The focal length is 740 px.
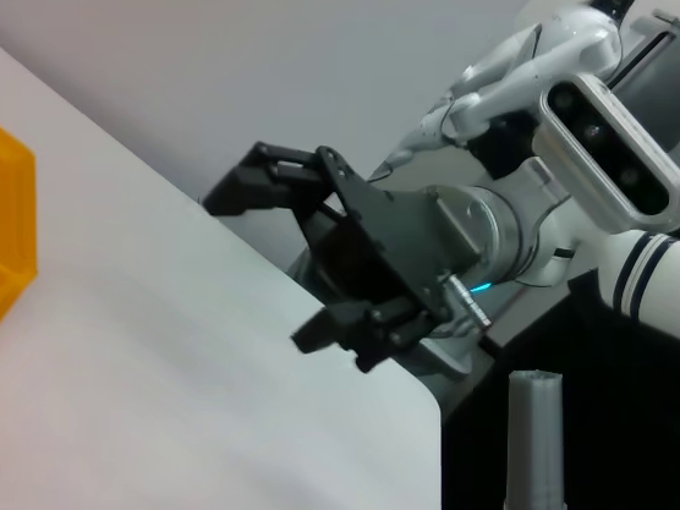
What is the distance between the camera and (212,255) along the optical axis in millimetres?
671

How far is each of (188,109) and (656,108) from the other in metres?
1.44

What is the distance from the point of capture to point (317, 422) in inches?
23.39

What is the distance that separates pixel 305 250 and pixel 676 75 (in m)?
1.38

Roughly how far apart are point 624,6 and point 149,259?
5.257 feet

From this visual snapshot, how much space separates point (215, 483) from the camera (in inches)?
18.80

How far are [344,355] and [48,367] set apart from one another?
302mm

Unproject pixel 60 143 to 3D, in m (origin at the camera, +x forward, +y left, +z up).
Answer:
(0.642, 0.238, 0.095)

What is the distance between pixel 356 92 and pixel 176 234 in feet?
0.70

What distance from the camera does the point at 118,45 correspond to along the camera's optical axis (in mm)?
702

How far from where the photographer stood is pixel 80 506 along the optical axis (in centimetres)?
40.2

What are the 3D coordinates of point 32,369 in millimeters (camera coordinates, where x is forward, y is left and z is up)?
(446, 182, -68)

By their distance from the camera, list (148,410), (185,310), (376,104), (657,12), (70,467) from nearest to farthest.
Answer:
(70,467), (148,410), (185,310), (376,104), (657,12)

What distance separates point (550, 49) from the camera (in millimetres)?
1801

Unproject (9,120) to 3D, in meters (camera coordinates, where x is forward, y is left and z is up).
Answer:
(0.616, 0.269, 0.110)

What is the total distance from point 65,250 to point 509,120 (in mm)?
1486

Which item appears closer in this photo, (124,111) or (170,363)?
(170,363)

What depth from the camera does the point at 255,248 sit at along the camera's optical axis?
774 mm

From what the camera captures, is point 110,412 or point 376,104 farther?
point 376,104

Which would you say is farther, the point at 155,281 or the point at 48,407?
the point at 155,281

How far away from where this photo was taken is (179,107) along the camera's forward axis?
2.366 ft

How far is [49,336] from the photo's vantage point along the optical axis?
0.47 metres

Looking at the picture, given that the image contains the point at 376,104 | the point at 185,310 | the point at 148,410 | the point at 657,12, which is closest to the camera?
the point at 148,410
